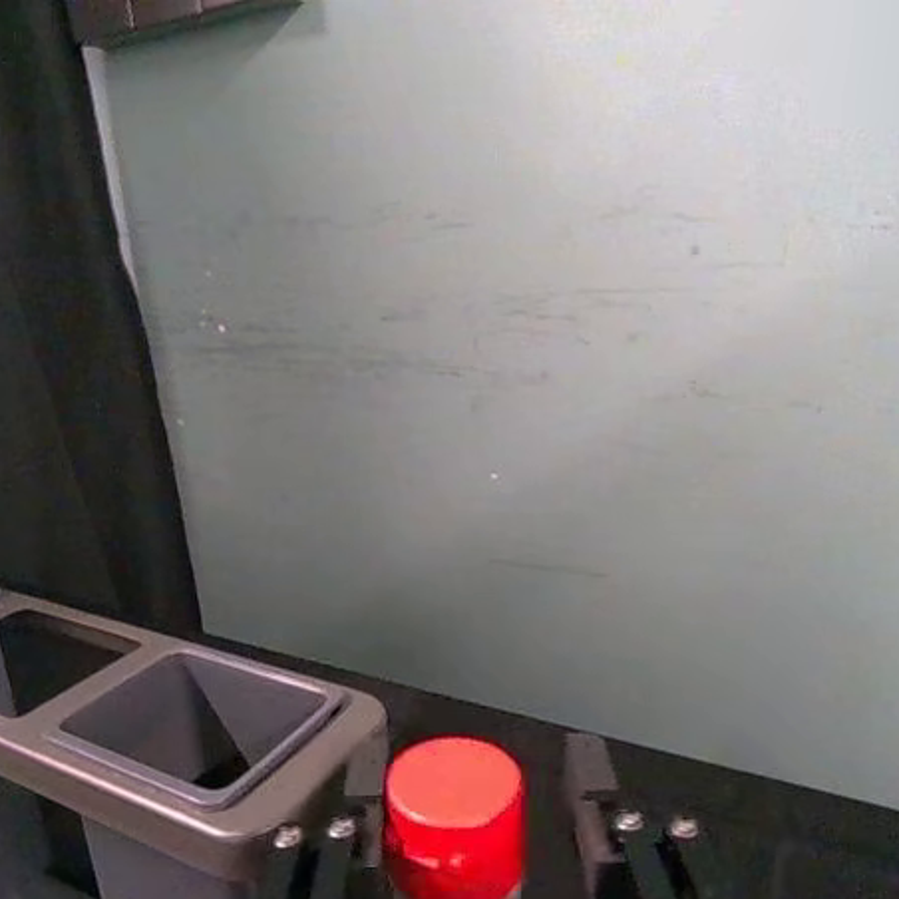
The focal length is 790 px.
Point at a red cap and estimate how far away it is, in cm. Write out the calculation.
Position in the image: (462, 854)
Edges: (386, 824), (522, 824)
Apparent span = 522 - 386 = 136 px
Actual span ≈ 2.4 cm
Distance from the camera = focal length · actual span / apparent span = 790 · 2.4 / 136 = 13.9 cm
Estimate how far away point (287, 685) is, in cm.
21.7
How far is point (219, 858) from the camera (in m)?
0.163
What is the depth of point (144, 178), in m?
0.838
